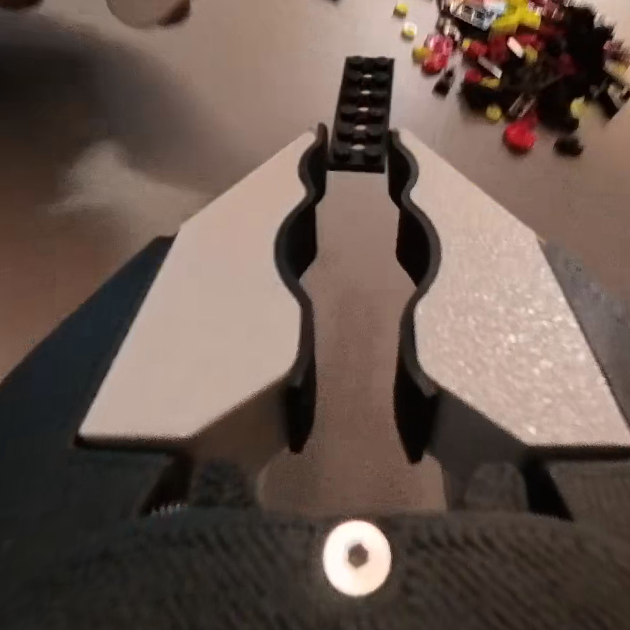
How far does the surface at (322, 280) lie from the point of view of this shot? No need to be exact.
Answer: Depth: 20 cm.
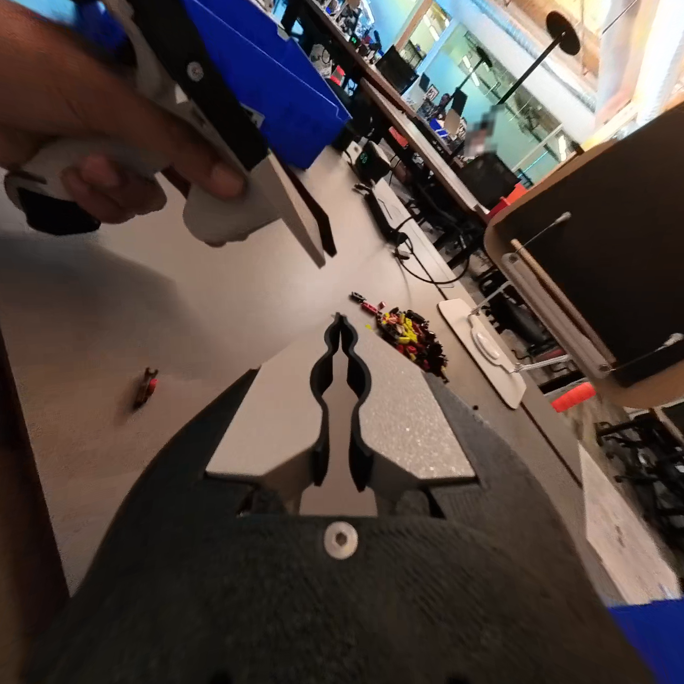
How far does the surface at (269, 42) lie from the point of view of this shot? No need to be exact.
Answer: Depth: 47 cm.
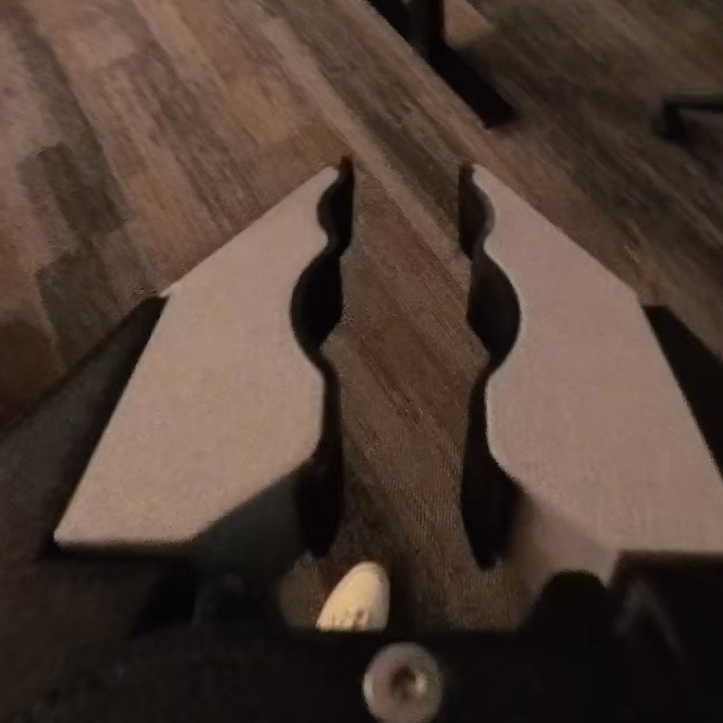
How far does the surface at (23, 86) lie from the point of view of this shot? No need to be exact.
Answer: Depth: 170 cm.
